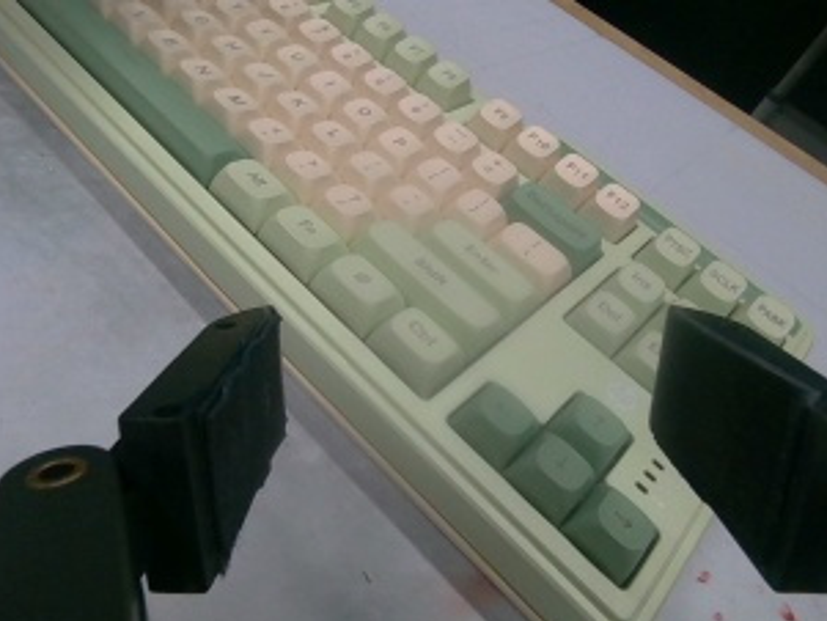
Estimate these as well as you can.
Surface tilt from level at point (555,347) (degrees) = 4
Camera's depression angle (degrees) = 45
